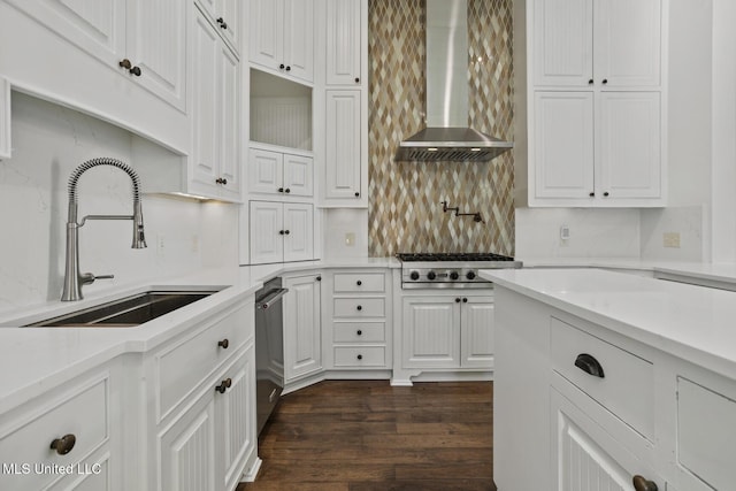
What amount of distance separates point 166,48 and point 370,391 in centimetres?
243

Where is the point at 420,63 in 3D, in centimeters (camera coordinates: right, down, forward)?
(50, -174, 357)

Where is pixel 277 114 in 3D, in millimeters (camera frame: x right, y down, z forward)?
(-797, -1158, 3287)

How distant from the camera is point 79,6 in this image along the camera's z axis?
1.05 metres

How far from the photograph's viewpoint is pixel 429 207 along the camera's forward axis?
361 centimetres

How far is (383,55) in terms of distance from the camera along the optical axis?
3.57 m

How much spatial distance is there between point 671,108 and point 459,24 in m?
1.90

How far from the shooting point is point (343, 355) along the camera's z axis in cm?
298

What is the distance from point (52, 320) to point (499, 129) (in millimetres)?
3566

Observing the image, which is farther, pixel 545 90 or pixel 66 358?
pixel 545 90

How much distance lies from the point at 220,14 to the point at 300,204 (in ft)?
4.49

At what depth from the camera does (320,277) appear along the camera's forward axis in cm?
291

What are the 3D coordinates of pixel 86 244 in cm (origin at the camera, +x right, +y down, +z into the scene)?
(-113, 0, 150)

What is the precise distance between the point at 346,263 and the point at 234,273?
3.23ft

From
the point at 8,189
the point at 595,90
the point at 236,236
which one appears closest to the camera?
the point at 8,189

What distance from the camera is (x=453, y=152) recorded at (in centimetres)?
323

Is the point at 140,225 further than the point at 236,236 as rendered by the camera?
No

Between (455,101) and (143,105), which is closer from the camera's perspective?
(143,105)

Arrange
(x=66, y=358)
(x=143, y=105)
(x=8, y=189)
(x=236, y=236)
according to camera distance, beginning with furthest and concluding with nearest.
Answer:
(x=236, y=236)
(x=143, y=105)
(x=8, y=189)
(x=66, y=358)

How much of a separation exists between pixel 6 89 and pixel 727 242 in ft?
12.7

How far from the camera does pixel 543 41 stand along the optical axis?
3119mm

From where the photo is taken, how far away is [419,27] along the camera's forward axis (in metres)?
3.54

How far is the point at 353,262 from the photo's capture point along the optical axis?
308 cm
